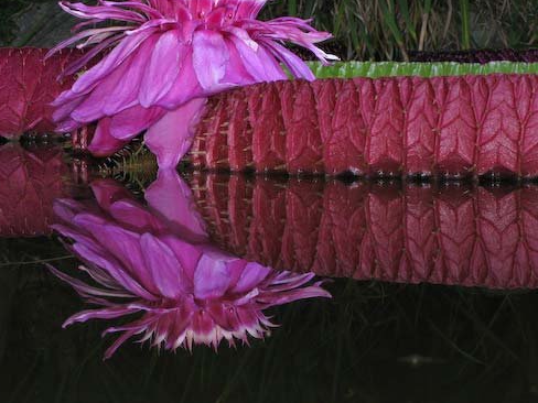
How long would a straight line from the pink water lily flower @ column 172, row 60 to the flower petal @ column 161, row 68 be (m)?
0.017 m
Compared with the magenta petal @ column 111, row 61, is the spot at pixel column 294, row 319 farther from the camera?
No
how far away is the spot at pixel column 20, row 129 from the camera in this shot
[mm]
1835 mm
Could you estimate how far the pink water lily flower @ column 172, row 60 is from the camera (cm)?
147.2 cm
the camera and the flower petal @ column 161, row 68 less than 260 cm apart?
Yes
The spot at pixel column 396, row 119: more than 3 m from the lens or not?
No
